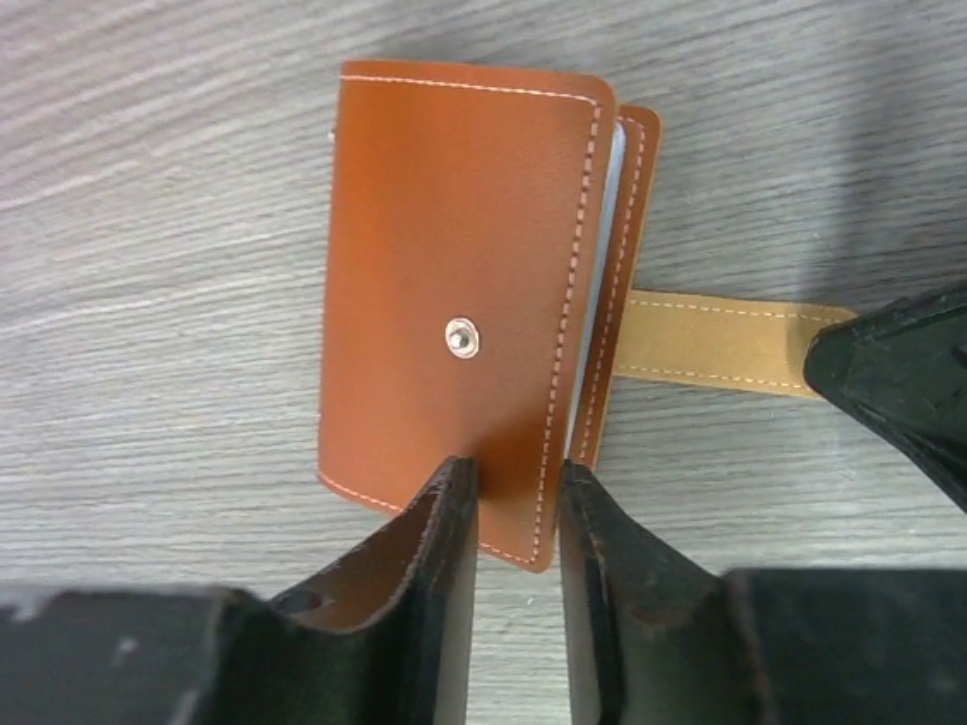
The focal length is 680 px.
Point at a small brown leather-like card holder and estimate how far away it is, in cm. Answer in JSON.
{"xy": [489, 185], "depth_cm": 13.4}
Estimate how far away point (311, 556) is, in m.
0.209
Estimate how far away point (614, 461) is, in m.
0.174
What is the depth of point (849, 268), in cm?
14.7
